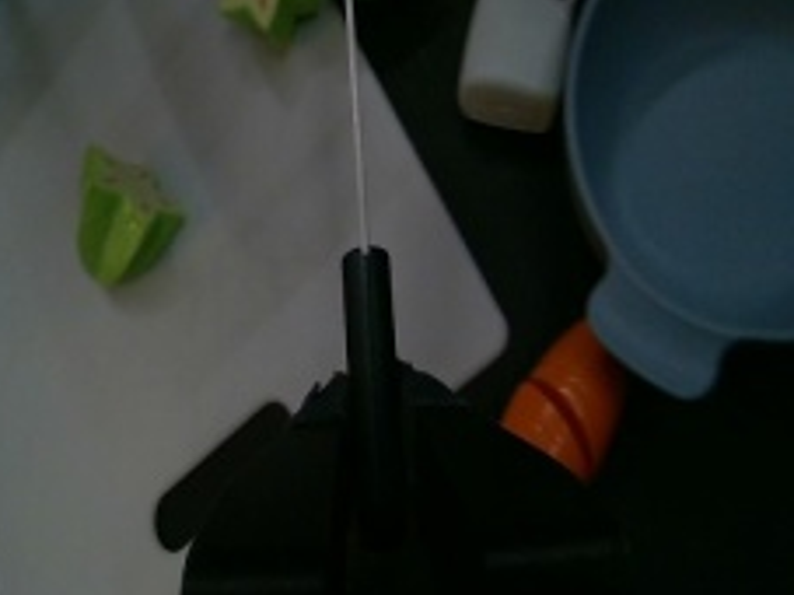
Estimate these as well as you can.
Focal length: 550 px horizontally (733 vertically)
[request] If this photo were flipped top to bottom, which half would the starfruit appear in, right or left?
[A] left
[B] right
[reply] [A]
[request] A crop window starts centred on the image; to move it farther from the starfruit, should it slide right or left?
[A] left
[B] right
[reply] [B]
